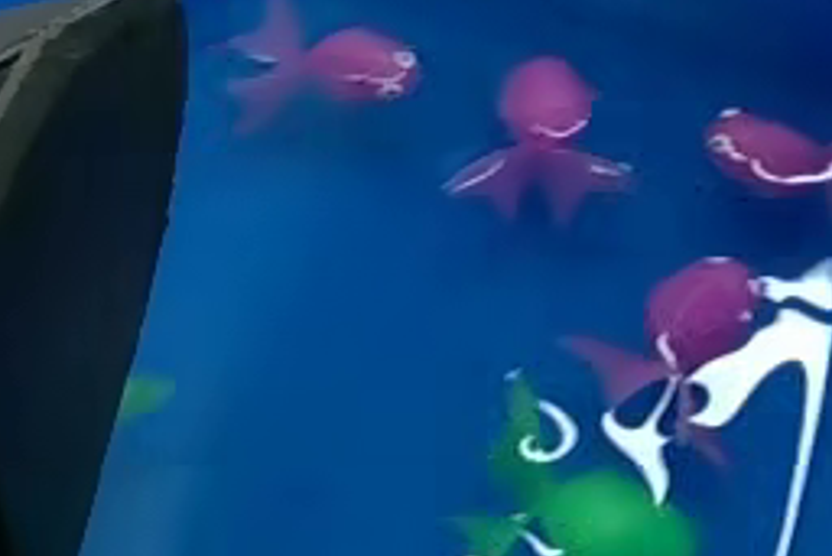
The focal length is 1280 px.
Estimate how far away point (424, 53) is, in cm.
27.8
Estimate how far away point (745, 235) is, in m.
0.244
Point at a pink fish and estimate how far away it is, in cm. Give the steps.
Location: (544, 102)
Endpoints: (508, 127), (618, 191)
Apparent size = √((618 - 508)² + (191 - 127)²) = 127 px
Real size ≈ 2.6 cm
Distance = focal length · real size / apparent size = 1280 · 2.6 / 127 = 26.2 cm
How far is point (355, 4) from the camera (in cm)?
28.6
